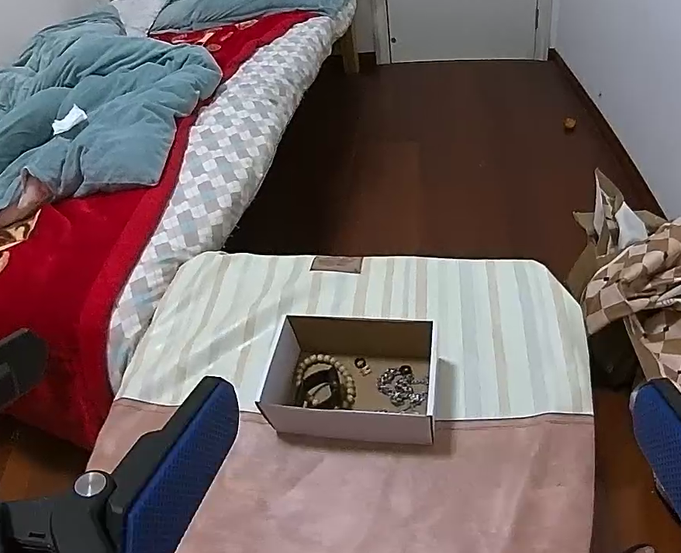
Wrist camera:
How far away from the viewer does pixel (x=328, y=149) sit? [m] Just the number.

1.85

What's the difference between how far pixel (x=494, y=85) is and how far pixel (x=512, y=268) is from the camera? [m] Just the number.

1.44

Which object lies further away from the lens, pixel (x=299, y=42) or pixel (x=410, y=22)?

pixel (x=410, y=22)

How distant is pixel (x=512, y=268) from pixel (x=305, y=334)? [m] Just the number.

0.30

Can you tell if pixel (x=611, y=0) is closer to the camera than pixel (x=305, y=334)? Yes or no?

no

